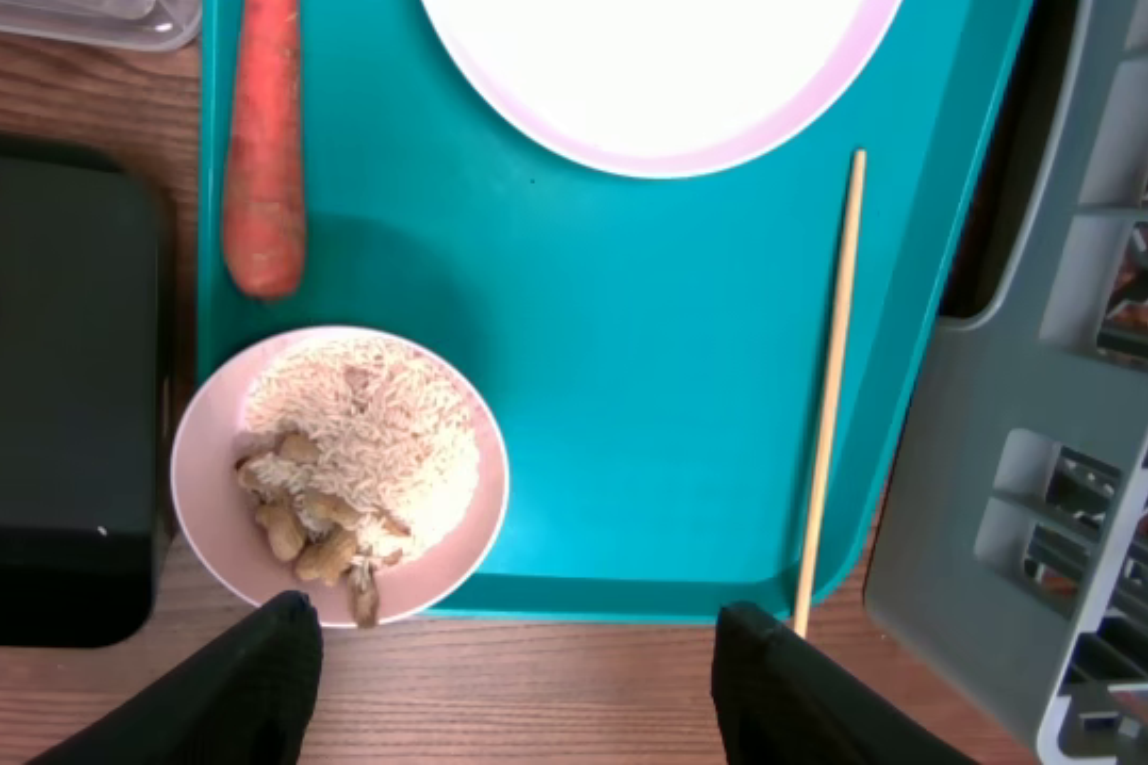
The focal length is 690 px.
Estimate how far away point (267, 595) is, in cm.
26.3
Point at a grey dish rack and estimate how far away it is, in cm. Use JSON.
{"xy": [1036, 572], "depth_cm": 27.0}
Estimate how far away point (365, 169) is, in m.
0.263
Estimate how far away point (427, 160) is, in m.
0.266
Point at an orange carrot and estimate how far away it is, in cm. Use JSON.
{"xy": [265, 169], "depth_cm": 23.6}
